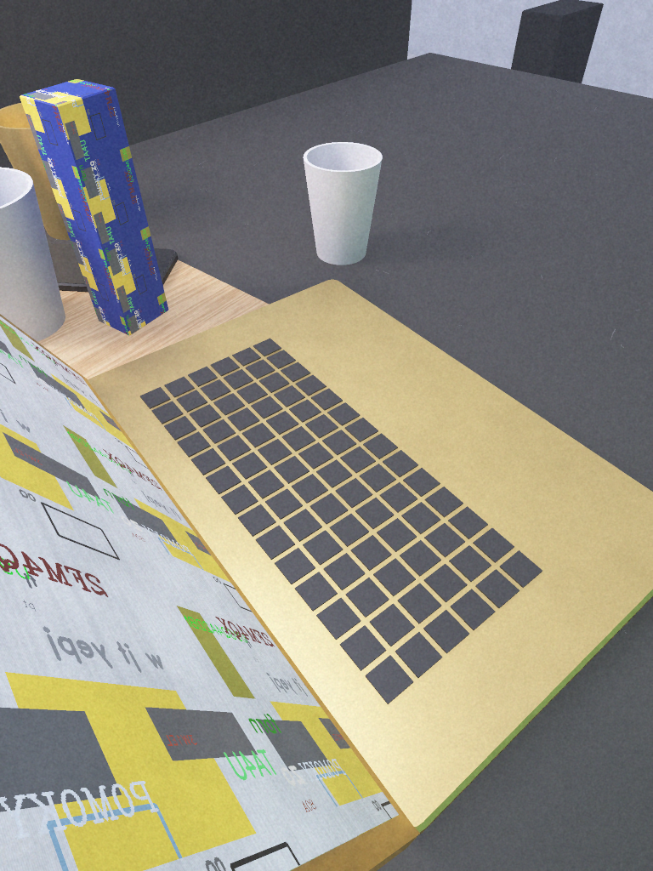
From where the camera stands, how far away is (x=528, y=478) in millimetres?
347

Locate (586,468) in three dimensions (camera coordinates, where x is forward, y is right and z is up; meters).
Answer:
(0.353, 0.162, -0.020)

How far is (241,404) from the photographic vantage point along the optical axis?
15.50 inches

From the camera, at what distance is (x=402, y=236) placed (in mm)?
591

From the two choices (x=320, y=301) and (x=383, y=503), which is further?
(x=320, y=301)

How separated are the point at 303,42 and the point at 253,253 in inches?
25.24

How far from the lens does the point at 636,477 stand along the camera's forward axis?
364mm

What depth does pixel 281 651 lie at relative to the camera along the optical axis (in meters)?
0.267

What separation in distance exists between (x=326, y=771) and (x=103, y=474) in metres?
0.155

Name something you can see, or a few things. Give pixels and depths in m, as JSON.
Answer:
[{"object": "cup", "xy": [342, 198], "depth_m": 0.497}]

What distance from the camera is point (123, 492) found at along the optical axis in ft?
0.857

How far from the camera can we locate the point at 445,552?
0.310 m

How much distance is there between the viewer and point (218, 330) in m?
0.456

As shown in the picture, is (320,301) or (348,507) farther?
(320,301)

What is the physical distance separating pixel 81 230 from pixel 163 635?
1.138ft

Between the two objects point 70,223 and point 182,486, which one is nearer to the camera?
point 182,486

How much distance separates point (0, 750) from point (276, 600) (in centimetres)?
20.5

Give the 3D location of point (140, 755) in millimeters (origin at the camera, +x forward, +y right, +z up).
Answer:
(119, -39, -68)
